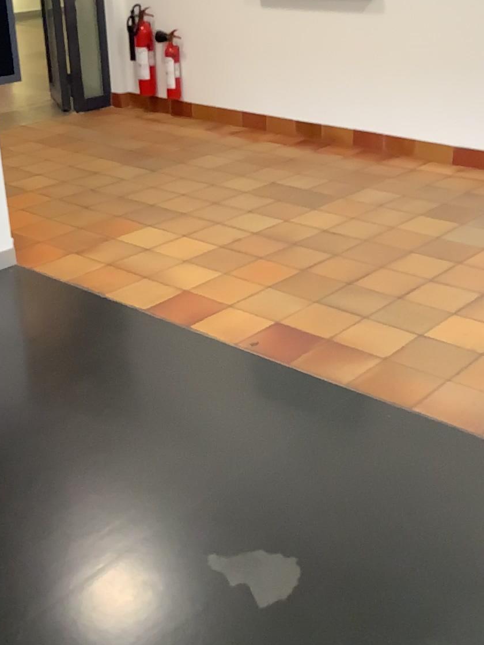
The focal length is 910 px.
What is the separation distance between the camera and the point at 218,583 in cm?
224

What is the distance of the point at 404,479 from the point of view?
8.53 feet

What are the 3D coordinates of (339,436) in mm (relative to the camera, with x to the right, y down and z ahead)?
(298, 345, 2814)

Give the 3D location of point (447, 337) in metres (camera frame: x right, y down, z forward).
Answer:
(0.77, 0.05, 3.41)

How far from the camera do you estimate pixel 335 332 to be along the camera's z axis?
11.4 ft

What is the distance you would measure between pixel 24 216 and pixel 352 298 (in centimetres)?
189

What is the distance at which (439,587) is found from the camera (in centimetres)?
220

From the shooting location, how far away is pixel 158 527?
2436mm

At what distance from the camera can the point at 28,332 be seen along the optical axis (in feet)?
11.5

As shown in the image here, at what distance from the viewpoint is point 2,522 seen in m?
2.46

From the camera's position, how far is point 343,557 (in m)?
2.30

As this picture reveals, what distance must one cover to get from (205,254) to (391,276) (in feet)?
2.84

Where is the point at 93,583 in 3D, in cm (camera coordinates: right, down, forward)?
(-36, 62, 224)

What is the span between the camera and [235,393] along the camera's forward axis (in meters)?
3.07
